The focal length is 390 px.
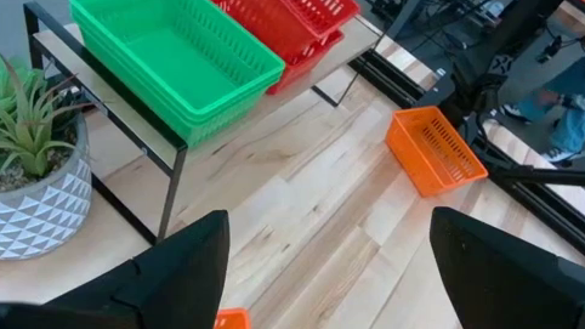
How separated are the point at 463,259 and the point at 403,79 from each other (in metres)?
0.778

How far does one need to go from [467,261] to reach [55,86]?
0.372m

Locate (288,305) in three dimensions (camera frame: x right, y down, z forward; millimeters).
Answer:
(-5, 166, 467)

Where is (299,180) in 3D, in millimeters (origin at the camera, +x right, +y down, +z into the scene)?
(10, 23, 584)

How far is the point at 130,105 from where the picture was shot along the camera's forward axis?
0.332m

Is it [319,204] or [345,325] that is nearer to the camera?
[345,325]

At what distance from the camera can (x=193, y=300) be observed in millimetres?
79

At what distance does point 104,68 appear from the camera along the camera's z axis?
1.122ft

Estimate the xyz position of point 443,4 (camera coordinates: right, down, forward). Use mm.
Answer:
(1239, -1315, 3183)

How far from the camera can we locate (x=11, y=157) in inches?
11.70

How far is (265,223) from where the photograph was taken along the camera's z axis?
520mm

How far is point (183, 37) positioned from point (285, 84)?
0.119 meters

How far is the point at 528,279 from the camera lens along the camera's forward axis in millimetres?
68

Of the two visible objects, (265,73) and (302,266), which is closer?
(265,73)

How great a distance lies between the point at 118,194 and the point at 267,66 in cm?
24.8

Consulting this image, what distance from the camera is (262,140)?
605mm

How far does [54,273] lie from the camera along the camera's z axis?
401 millimetres

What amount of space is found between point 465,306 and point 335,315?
1.377ft

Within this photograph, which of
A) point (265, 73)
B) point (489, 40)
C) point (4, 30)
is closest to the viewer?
point (265, 73)

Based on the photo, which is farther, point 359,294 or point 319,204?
point 319,204

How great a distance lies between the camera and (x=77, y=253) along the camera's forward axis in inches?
16.51

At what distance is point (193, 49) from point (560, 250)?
0.710m

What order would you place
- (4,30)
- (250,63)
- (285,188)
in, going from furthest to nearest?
(4,30), (285,188), (250,63)
